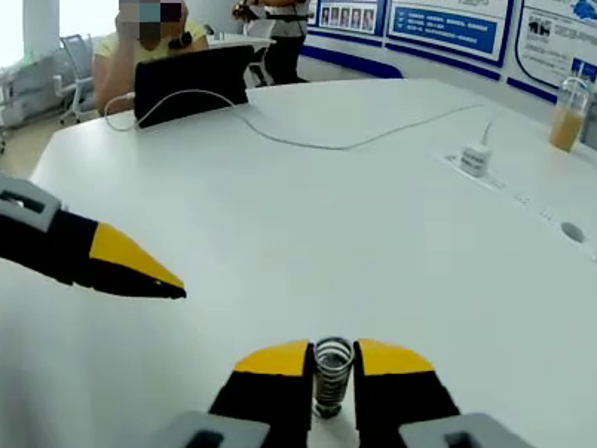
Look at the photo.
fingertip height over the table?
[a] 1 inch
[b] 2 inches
b
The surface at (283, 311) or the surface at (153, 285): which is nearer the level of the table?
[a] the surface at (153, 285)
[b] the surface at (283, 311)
b
